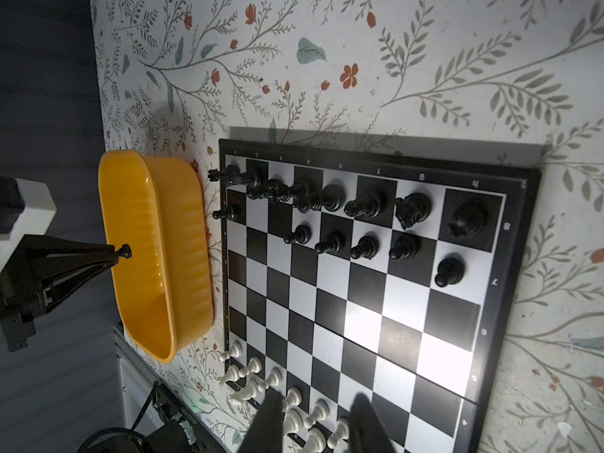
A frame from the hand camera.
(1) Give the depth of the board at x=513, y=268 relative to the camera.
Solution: 17.6 centimetres
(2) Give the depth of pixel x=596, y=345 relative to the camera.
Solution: 16.7 centimetres
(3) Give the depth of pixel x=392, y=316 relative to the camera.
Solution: 23.2 centimetres
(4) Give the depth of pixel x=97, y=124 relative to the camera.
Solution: 61.6 centimetres
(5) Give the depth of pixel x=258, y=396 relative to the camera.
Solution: 36.3 centimetres
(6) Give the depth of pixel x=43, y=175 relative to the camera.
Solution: 57.5 centimetres
